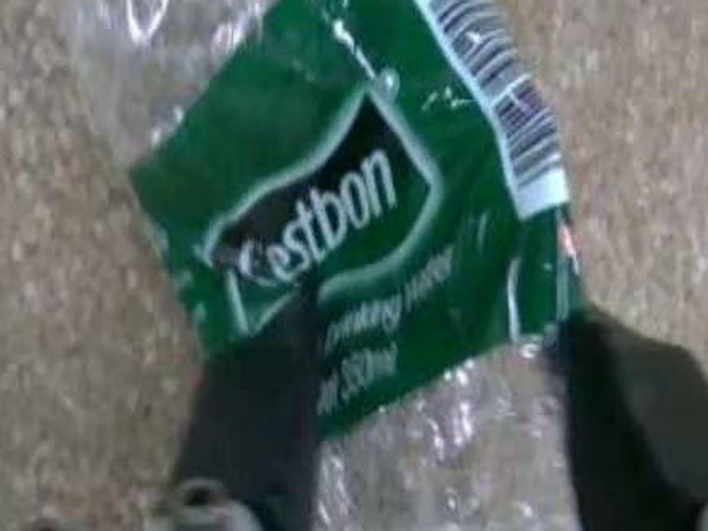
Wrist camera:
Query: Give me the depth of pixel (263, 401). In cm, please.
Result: Roughly 10 centimetres from the viewpoint.
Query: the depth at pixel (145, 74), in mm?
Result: 163 millimetres or so.
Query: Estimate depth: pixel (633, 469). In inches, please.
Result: Maybe 4 inches.
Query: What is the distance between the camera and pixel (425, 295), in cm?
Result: Roughly 12 centimetres.
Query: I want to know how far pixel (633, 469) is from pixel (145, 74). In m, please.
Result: Approximately 0.11 metres.
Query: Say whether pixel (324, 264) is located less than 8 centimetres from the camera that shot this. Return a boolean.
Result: False
